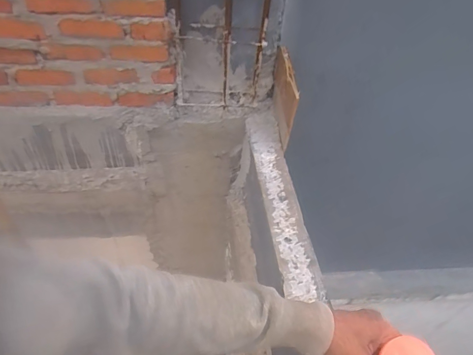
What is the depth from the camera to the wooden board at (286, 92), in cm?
97.5
